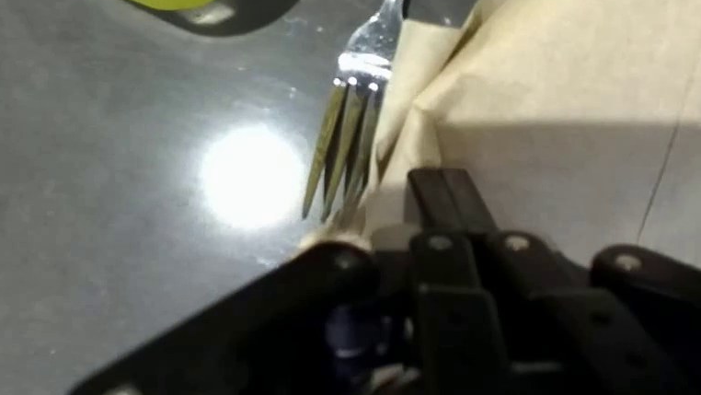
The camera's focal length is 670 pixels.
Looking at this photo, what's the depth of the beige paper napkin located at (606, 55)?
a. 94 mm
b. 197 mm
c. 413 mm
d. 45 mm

b

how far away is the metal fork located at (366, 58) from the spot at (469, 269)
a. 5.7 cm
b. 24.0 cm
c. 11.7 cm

c

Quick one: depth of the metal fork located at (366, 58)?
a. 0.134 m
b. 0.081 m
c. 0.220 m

c

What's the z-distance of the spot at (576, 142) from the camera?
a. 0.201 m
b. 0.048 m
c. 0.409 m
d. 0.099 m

a

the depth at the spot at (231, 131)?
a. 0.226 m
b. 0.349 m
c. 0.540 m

a

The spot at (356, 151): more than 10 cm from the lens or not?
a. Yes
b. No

a

